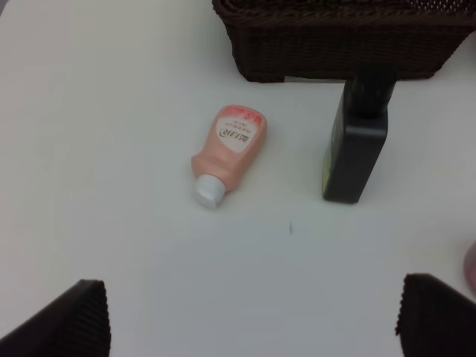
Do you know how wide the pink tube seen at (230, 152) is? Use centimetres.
I'd say 4.9 centimetres.
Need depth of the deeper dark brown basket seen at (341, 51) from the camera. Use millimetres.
Estimated at 487 millimetres.
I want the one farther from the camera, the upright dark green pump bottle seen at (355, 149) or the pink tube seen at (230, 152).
Farther: the pink tube
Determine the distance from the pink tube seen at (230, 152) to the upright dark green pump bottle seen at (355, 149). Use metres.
roughly 0.122 metres
